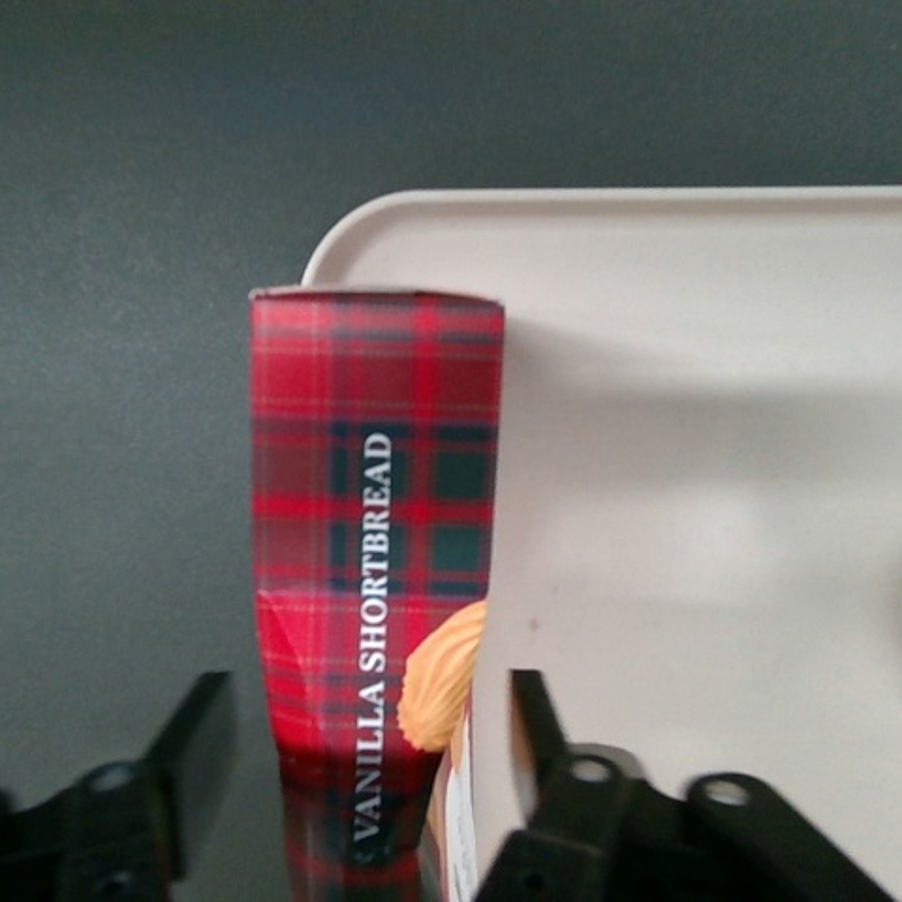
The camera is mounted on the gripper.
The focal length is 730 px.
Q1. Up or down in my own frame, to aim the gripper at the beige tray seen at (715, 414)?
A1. up

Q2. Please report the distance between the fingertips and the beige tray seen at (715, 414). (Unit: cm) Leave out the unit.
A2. 13.5

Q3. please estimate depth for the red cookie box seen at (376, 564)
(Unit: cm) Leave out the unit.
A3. 11.7

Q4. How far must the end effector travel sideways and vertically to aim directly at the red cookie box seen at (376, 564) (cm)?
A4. right 0.5, up 4.3

